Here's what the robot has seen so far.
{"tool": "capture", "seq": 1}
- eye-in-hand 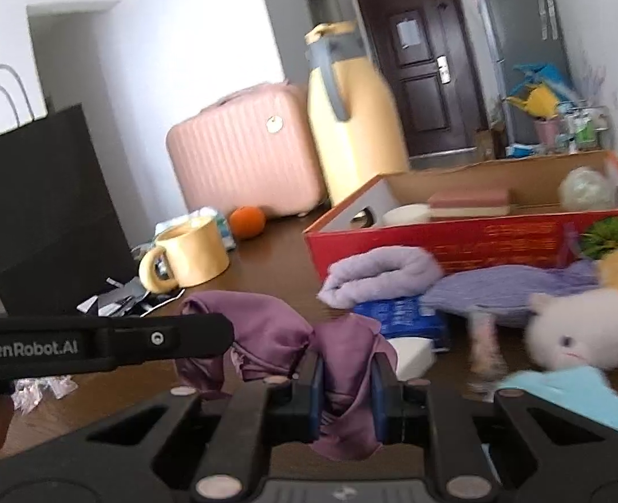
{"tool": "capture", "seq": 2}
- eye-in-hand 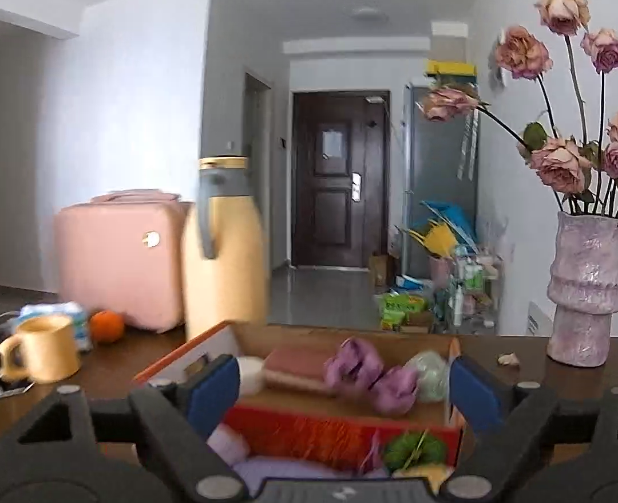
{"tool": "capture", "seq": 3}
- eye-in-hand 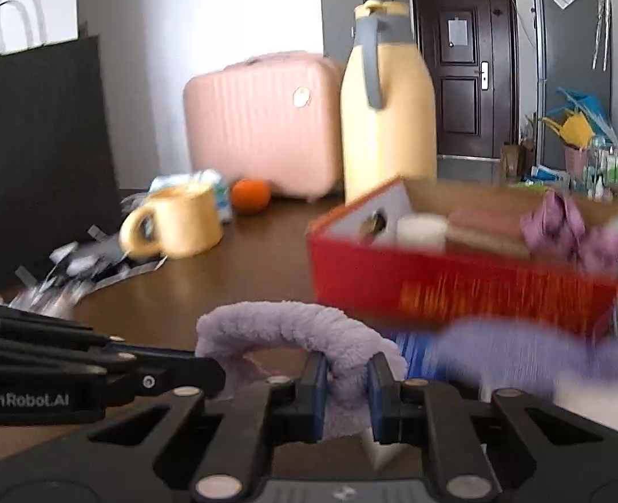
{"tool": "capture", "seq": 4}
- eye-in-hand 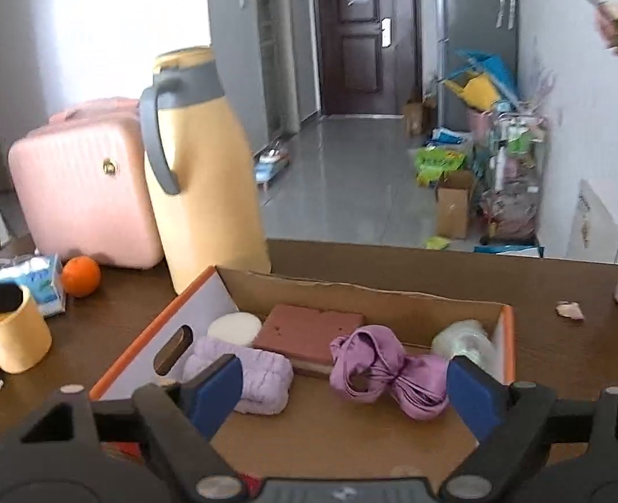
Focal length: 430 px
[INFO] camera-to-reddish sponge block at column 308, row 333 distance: 42.9 cm
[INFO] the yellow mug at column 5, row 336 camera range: 42.3 cm
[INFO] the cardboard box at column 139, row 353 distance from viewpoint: 37.6 cm
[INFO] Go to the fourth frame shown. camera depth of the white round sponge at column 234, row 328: 44.8 cm
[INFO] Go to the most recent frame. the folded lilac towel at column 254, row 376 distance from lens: 37.6 cm
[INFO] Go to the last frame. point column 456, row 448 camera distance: 32.0 cm
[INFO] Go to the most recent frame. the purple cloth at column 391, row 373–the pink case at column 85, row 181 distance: 49.7 cm
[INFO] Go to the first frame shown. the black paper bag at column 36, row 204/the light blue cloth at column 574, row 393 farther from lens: the black paper bag
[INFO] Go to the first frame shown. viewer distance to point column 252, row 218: 74.0 cm
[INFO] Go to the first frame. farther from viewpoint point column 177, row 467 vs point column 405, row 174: point column 405, row 174
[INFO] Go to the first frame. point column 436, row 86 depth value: 446.2 cm
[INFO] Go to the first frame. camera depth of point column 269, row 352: 15.6 cm
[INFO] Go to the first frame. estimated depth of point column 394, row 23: 434.7 cm
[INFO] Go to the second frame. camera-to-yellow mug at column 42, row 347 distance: 51.6 cm
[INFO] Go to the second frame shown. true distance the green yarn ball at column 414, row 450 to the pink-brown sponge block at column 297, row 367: 24.2 cm
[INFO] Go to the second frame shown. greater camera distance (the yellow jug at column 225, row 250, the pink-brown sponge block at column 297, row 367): the yellow jug
